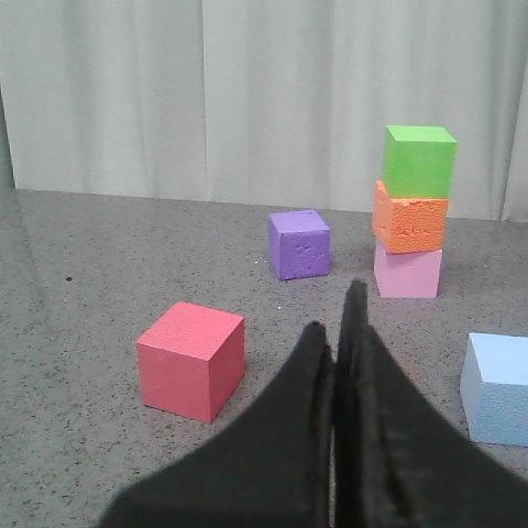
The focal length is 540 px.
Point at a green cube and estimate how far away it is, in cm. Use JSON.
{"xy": [418, 158], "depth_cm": 52.5}
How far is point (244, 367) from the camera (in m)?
0.462
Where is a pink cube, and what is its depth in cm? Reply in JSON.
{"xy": [191, 351], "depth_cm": 39.6}
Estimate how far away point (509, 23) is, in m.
0.716
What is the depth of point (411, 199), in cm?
54.2
